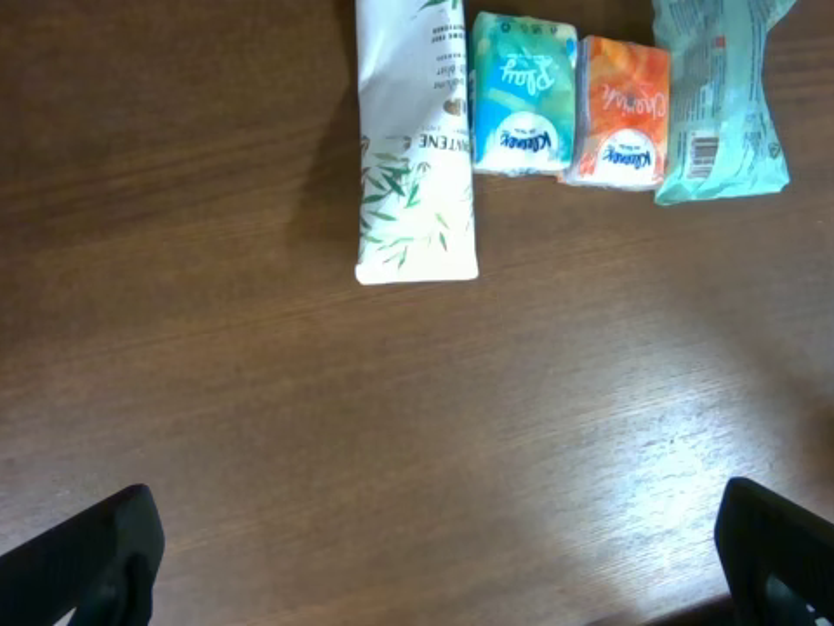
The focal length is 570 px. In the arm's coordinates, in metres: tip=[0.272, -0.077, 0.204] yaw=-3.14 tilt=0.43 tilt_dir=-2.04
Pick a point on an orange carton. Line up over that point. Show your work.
Orange carton: pixel (621, 68)
Going straight down, the gripper lands at: (360, 347)
Gap right in the image ≈ 0.132 m
Gap up in the image ≈ 0.148 m
Image right, in the arm's axes = (cos(yaw), sin(yaw)) = (cos(-3.14), sin(-3.14)) = (-1.000, -0.002)
Image up, in the arm's axes = (-sin(yaw), cos(yaw)) = (0.002, -1.000)
Move = gap right × image right + gap up × image up = 0.132 × (-1.000, -0.002) + 0.148 × (0.002, -1.000) = (-0.132, -0.148) m
Goal = tip + move = (0.272, -0.077) + (-0.132, -0.148) = (0.140, -0.225) m
Distance to move = √((-0.132)² + (-0.148)²) = 0.198 m
Already lined up (within 0.02 m)? 0.198 ≥ 0.02, so no
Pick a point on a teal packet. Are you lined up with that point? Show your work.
Teal packet: pixel (725, 146)
Going straight down, the gripper lands at: (360, 347)
Gap right in the image ≈ 0.195 m
Gap up in the image ≈ 0.112 m
Image right, in the arm's axes = (cos(yaw), sin(yaw)) = (cos(-3.14), sin(-3.14)) = (-1.000, -0.002)
Image up, in the arm's axes = (-sin(yaw), cos(yaw)) = (0.002, -1.000)
Move = gap right × image right + gap up × image up = 0.195 × (-1.000, -0.002) + 0.112 × (0.002, -1.000) = (-0.195, -0.112) m
Goal = tip + move = (0.272, -0.077) + (-0.195, -0.112) = (0.077, -0.189) m
Distance to move = √((-0.195)² + (-0.112)²) = 0.225 m
Lined up (within 0.02 m)? 0.225 ≥ 0.02, so no
